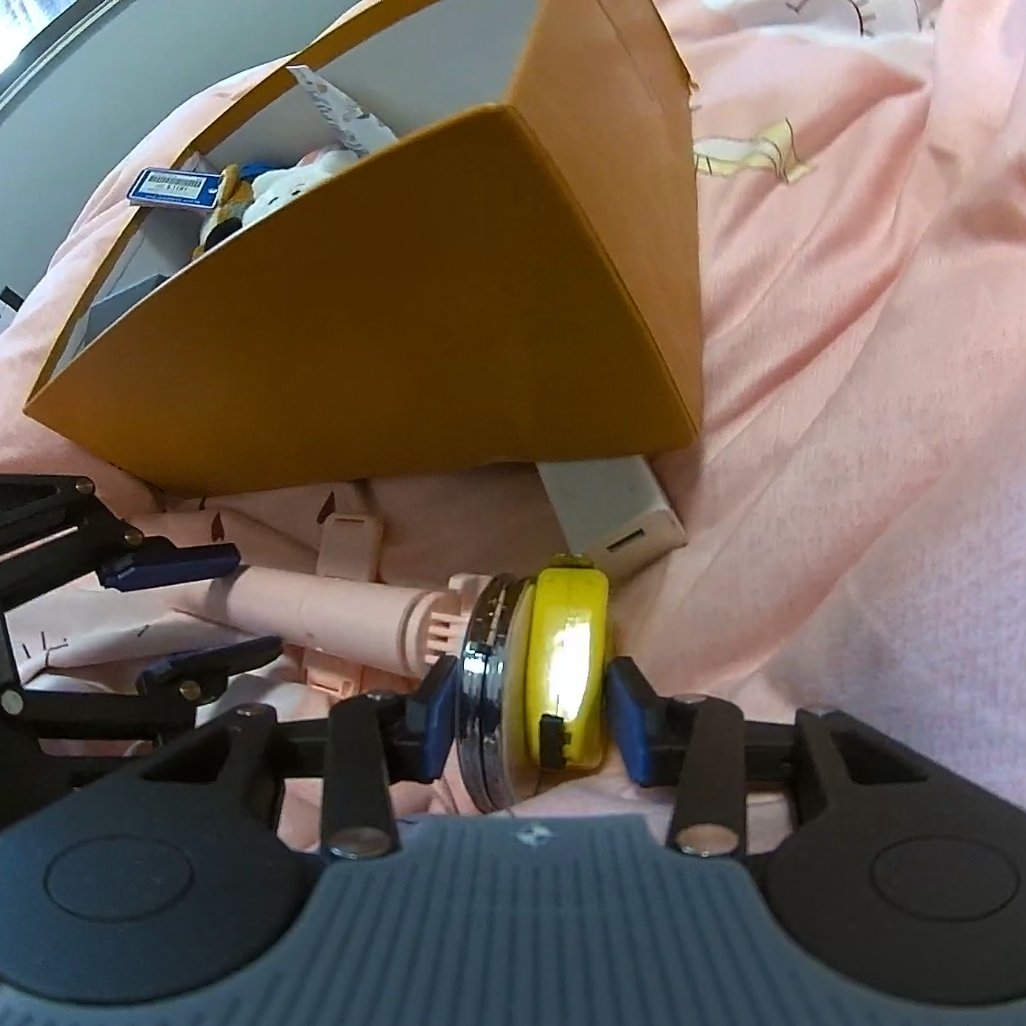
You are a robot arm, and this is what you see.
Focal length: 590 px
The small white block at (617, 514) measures 3.3 cm across.
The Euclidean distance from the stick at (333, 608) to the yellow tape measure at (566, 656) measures 9.0 cm.
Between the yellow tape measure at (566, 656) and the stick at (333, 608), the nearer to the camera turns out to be the yellow tape measure.
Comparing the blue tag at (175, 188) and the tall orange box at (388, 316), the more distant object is the blue tag.
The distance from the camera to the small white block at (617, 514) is 17.9 cm.
